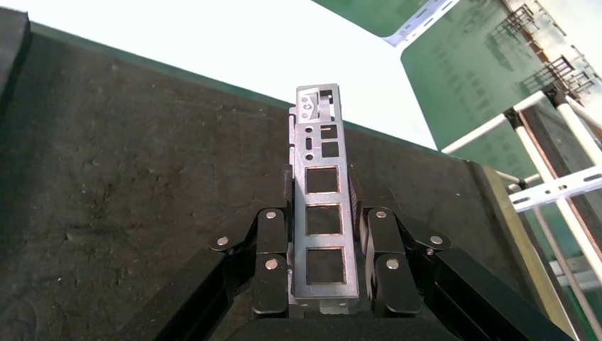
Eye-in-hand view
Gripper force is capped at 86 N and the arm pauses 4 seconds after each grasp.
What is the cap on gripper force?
86 N
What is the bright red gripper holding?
The gripper is black, not red; it holds a silver metal piece.
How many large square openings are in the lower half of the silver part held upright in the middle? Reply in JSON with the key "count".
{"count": 3}
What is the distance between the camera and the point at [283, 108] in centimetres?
27.3 cm
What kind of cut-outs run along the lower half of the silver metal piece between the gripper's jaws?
Square openings
